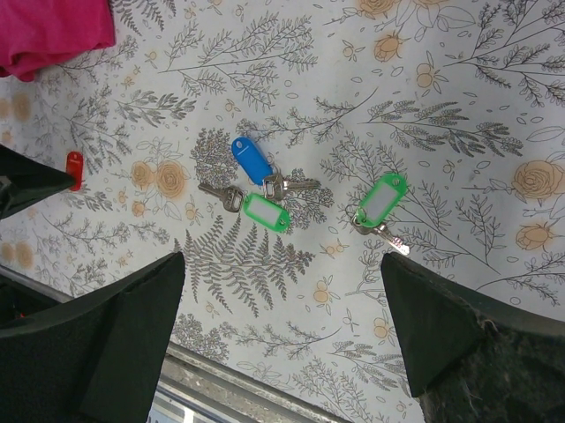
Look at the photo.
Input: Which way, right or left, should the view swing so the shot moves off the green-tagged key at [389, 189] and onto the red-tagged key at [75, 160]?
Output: left
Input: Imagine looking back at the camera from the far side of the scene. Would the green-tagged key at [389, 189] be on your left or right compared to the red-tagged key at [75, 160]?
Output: left
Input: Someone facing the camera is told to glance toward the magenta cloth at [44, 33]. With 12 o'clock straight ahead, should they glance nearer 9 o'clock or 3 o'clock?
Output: 3 o'clock
